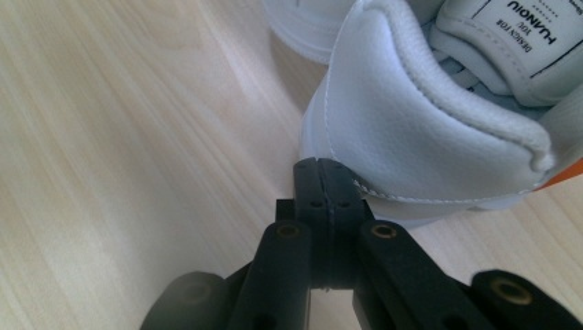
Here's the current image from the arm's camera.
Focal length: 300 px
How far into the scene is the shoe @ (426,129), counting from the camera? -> about 0.066m
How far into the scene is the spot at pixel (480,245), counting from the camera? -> about 0.170m
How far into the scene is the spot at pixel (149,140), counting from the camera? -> about 0.186m
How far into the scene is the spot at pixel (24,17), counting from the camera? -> about 0.206m
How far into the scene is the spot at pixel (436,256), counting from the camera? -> about 0.169m
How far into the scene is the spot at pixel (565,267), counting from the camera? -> about 0.167m
